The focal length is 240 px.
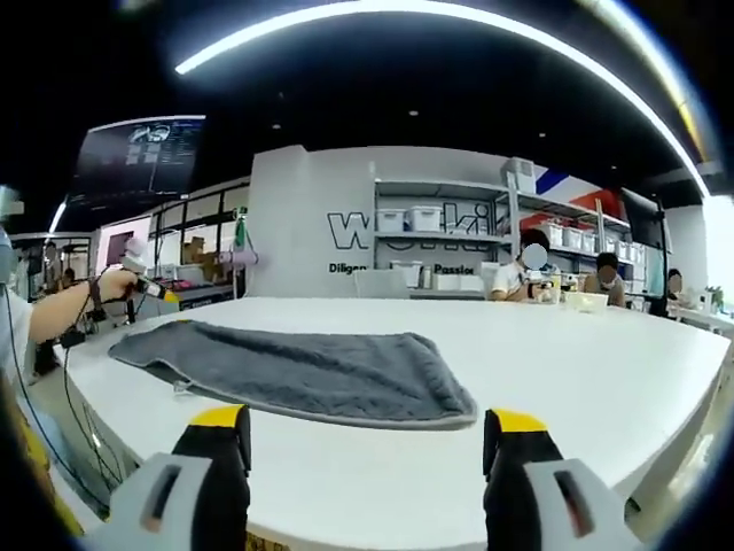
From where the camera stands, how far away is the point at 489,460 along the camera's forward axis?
0.237ft

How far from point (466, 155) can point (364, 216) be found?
165.3 centimetres

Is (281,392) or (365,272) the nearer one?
(281,392)

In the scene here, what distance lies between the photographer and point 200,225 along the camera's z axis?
3514 mm

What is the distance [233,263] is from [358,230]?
151.6 centimetres

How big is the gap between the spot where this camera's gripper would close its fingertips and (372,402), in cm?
14.0

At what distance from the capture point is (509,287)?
53.69 inches

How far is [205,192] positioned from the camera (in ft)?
11.226

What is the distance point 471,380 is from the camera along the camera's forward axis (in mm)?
314

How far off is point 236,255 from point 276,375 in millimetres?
2429

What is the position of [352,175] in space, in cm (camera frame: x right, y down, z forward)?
(-20.4, -155.2, 279.8)

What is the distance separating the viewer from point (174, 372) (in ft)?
0.890

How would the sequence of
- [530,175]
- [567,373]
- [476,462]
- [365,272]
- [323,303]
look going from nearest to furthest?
[476,462] < [567,373] < [323,303] < [365,272] < [530,175]

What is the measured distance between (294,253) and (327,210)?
0.681 metres

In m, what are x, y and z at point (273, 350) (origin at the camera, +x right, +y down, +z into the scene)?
(-0.169, 0.096, 0.400)

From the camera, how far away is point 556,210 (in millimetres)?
2337

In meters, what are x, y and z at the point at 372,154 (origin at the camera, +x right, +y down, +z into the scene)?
(0.046, -1.852, 2.752)

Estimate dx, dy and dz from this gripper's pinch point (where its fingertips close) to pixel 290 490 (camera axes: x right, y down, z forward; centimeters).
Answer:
(-6.9, 8.8, 0.1)

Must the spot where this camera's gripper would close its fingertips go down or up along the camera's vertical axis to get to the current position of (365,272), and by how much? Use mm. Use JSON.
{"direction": "up", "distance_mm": 228}

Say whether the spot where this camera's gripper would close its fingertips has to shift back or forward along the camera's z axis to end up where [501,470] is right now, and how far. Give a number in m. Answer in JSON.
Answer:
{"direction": "back", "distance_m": 0.071}

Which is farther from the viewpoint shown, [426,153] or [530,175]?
[426,153]

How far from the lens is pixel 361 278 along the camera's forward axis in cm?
170.6

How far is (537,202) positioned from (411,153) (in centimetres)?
172.1

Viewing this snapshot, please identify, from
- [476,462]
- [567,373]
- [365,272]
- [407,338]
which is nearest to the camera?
[476,462]

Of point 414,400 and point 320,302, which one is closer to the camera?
point 414,400

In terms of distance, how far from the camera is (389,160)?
274.7 cm

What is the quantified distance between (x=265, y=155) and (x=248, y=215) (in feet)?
2.897
